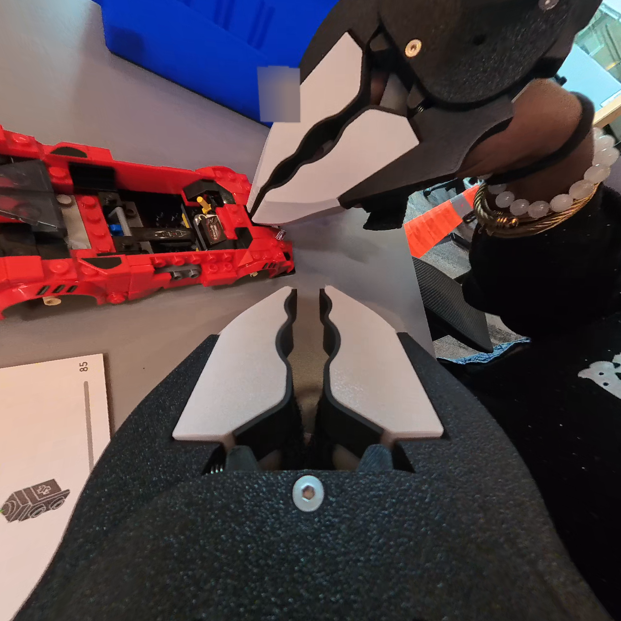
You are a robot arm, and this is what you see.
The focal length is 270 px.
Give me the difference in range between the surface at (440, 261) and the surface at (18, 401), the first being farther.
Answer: Approx. 190.7 cm
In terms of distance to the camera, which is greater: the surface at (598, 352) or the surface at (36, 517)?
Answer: The surface at (598, 352)
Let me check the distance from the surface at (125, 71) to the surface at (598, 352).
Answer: Approx. 37.1 cm
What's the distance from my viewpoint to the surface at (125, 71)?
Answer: Approx. 18.1 cm
